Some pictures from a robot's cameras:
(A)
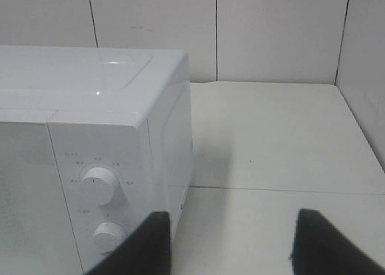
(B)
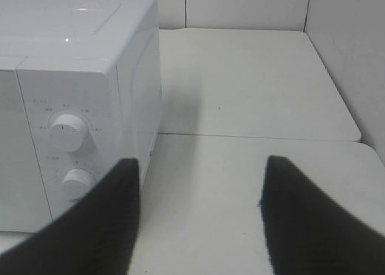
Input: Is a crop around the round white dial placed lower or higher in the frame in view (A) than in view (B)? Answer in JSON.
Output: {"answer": "lower"}
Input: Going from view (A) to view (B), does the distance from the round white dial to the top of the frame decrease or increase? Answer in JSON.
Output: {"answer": "decrease"}
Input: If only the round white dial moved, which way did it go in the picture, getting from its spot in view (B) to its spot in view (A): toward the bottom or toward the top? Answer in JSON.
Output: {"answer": "toward the bottom"}
